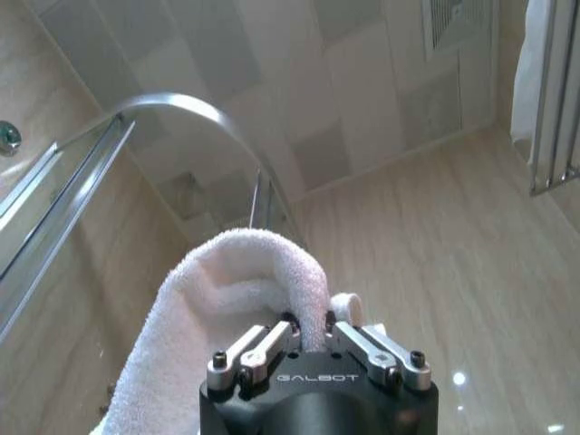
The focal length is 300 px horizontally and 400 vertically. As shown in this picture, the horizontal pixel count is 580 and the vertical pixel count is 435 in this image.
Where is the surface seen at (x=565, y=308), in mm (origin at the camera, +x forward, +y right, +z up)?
(923, 862, -216)

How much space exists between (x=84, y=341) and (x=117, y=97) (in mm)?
891

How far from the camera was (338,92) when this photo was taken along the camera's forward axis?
4.654ft

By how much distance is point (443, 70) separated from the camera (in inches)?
53.00

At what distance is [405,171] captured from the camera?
5.041 feet

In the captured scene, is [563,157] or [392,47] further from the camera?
[392,47]

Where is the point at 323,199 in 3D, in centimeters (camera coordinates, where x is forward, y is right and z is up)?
(168.4, 17.3, 8.1)

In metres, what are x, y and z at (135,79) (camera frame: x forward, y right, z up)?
(1.440, -0.775, 0.513)

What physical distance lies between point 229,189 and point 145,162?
480 millimetres

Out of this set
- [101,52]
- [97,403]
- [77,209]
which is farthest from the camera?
[101,52]

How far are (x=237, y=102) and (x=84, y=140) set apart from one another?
0.674 m

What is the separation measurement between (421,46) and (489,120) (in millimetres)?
491

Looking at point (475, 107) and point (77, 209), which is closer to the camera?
point (77, 209)

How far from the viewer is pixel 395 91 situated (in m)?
1.407

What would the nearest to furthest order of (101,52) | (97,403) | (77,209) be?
(77,209)
(97,403)
(101,52)

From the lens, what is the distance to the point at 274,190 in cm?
128.8

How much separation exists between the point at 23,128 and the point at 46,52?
0.346m

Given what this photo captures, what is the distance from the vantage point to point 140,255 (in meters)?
1.565

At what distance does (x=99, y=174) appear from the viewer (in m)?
0.922

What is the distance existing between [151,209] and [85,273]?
505 mm

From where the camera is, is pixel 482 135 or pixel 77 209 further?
pixel 482 135

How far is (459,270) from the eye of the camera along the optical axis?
3.724ft

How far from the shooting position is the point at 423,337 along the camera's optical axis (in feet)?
3.442
